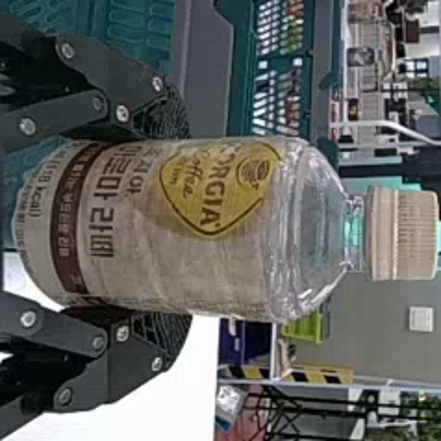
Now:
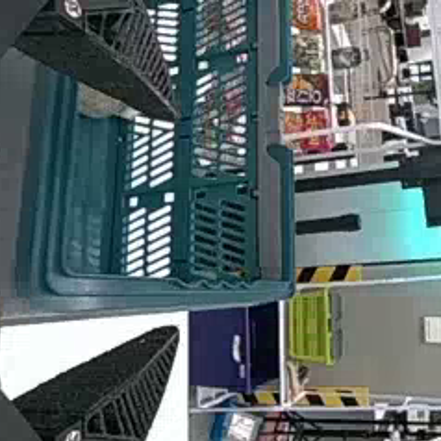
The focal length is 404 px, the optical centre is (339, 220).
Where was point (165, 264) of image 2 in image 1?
hidden
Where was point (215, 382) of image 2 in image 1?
hidden
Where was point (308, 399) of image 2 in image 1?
[294, 376]
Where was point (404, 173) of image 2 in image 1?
[406, 169]
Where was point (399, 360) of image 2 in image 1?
[383, 344]
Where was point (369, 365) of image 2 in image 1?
[355, 348]
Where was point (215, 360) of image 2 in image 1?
hidden
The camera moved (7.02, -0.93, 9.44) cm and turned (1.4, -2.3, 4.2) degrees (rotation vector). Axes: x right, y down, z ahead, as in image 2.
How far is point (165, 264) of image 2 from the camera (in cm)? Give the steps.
In image 1: hidden, so can't triangulate
Depth by eye ≈ 48.4 cm
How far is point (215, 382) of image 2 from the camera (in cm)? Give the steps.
In image 1: hidden, so can't triangulate
Depth by eye ≈ 165.4 cm
